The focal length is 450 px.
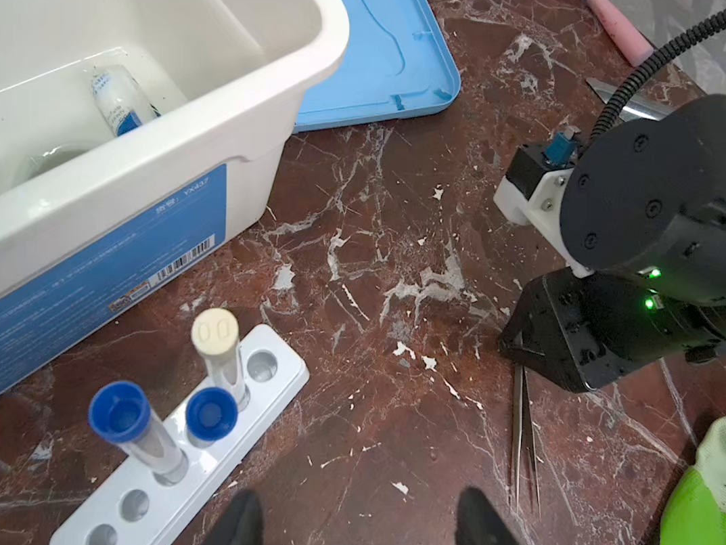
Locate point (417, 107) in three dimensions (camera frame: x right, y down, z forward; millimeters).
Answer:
(51, -145, 424)

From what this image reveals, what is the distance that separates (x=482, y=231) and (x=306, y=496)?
24.3cm

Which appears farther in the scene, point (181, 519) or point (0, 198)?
point (181, 519)

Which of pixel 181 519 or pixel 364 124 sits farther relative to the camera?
pixel 364 124

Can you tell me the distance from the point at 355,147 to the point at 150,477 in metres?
0.278

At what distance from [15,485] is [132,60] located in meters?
0.295

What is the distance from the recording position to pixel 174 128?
0.545ft

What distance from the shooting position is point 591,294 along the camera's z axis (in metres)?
0.264

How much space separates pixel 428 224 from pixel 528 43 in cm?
27.3

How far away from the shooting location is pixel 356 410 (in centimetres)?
32.0

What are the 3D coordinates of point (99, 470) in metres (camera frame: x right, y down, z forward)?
(-0.155, 0.108, 0.271)

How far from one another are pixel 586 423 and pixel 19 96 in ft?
1.605

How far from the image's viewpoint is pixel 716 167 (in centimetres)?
14.3

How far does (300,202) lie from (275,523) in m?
0.213

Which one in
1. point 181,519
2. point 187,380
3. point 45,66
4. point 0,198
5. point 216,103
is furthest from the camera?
point 45,66

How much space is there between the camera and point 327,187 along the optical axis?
1.236 ft

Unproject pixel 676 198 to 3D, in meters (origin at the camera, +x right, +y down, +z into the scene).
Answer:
(0.105, -0.023, 0.152)

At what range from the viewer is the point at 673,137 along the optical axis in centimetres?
15.8

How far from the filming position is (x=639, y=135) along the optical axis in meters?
0.172

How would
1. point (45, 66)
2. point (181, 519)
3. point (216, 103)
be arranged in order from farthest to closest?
point (45, 66), point (181, 519), point (216, 103)

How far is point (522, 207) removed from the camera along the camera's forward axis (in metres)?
0.306

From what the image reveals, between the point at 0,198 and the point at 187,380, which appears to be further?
the point at 187,380

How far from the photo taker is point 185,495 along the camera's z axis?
0.235m
